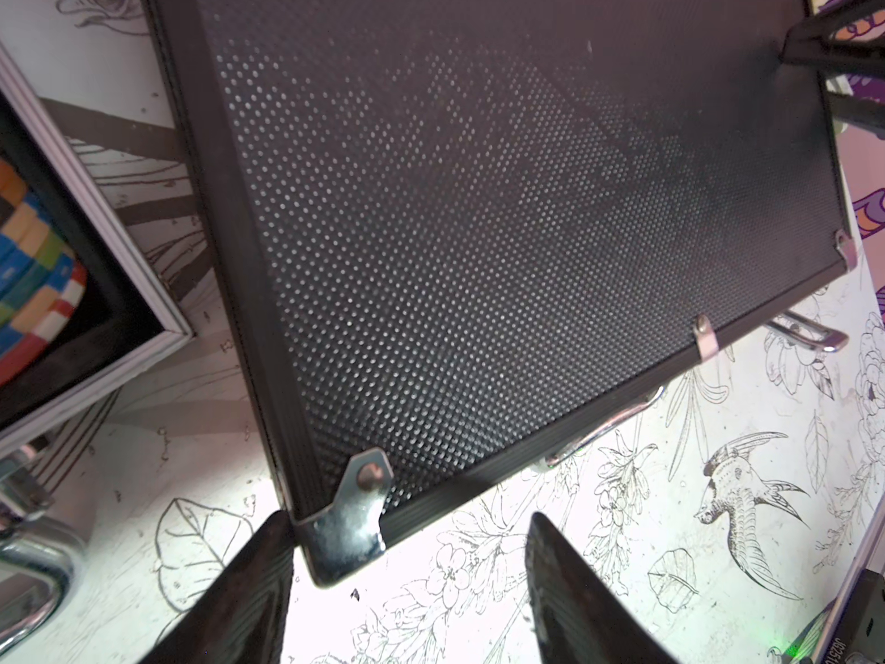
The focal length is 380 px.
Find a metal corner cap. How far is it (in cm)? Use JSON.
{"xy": [352, 532], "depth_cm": 8.0}
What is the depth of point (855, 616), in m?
0.312
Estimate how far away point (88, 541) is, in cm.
11.0
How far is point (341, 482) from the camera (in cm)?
8.0
